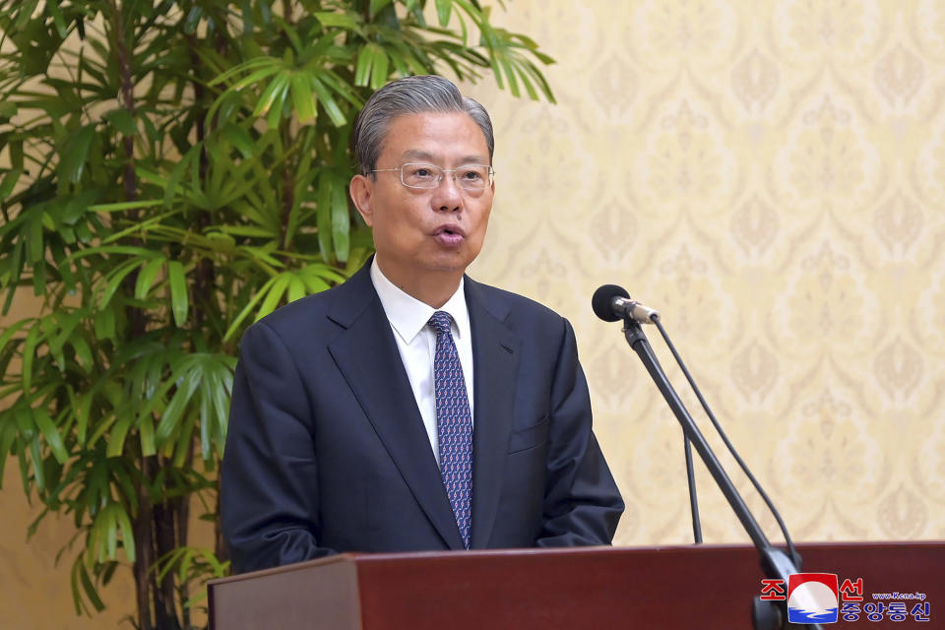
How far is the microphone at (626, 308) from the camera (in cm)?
453.0
